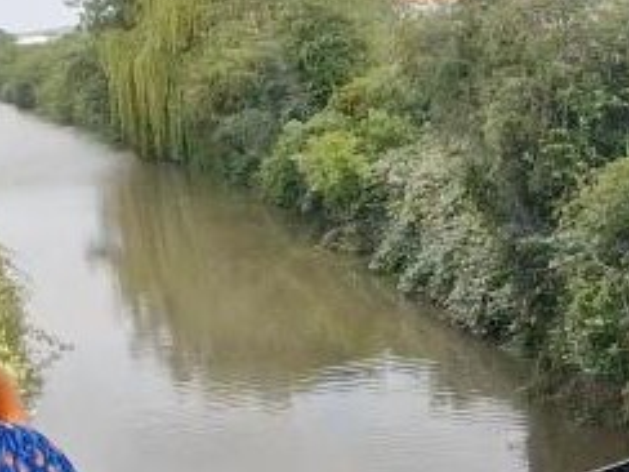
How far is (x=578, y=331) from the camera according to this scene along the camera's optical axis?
233 cm

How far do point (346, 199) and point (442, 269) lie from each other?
18 cm

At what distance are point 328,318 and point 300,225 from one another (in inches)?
5.8

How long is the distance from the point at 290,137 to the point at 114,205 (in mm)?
285

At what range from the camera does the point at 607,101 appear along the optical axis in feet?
7.40

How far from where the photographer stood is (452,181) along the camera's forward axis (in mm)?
2257

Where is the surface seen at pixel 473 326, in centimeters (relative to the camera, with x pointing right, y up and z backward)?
(24, -14, -232)

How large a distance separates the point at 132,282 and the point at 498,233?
0.55 metres

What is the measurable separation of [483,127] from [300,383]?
0.48 meters

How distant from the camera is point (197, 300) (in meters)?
2.29

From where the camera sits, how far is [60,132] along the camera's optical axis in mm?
2187

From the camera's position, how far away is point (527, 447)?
237 cm

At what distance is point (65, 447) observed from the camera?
230 cm

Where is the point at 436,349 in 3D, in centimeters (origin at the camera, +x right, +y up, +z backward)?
(18, -17, -232)

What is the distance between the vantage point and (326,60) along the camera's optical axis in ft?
7.17

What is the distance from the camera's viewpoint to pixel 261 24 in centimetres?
217

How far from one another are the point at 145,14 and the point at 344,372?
2.05 ft

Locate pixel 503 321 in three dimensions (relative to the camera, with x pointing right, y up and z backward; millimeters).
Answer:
(284, -127, -2317)
